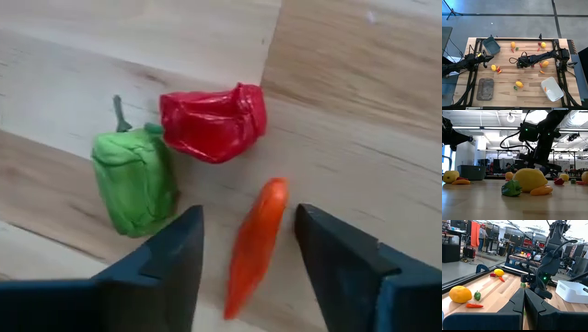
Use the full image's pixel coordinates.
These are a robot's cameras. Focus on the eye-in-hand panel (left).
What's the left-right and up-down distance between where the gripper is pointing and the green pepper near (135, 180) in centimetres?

4.2 left and 1.6 up

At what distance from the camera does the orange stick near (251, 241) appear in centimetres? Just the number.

10.6

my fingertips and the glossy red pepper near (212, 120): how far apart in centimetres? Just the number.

4.1

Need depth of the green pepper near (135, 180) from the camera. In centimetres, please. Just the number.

10.1

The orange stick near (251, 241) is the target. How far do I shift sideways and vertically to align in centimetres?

0.3 left and 0.6 down

